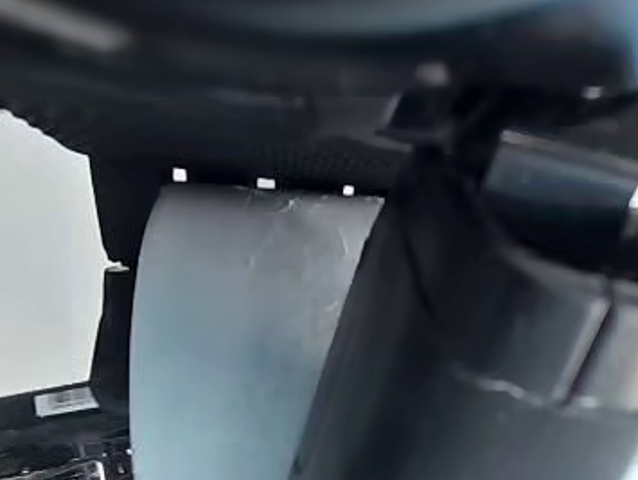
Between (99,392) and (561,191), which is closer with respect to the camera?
(561,191)

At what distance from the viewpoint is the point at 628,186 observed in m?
0.052

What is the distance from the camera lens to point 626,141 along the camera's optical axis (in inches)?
2.04

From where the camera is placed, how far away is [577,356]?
44 millimetres

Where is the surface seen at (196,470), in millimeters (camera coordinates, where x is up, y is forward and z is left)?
(-37, 83, 20)

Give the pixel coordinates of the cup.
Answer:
(239, 391)

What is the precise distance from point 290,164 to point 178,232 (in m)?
0.022

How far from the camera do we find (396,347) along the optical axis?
0.053 m

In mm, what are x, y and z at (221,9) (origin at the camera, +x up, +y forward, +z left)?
(18, 47, 8)

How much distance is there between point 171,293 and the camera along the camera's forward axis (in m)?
0.089

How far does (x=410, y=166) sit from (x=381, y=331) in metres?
0.019

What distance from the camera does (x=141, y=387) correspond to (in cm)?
8.4

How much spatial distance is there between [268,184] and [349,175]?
0.049 ft

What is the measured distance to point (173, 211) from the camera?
0.318ft

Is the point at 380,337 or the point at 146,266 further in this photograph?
the point at 146,266

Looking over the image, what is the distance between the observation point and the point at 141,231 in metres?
0.108

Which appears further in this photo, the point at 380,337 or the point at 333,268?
the point at 333,268

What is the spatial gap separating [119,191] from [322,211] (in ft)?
0.133
